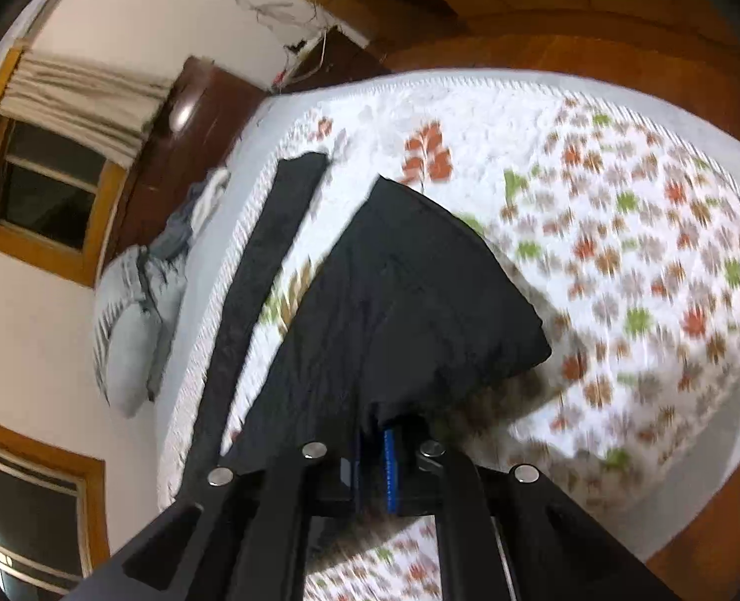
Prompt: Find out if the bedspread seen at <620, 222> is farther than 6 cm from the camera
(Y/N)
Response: Y

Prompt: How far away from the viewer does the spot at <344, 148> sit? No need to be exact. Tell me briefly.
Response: Somewhere near 35 cm.

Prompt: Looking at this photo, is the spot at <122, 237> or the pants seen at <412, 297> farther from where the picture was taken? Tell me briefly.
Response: The spot at <122, 237>, I'd say.

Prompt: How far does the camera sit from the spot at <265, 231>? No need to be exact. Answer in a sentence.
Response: I'd estimate 44 cm.

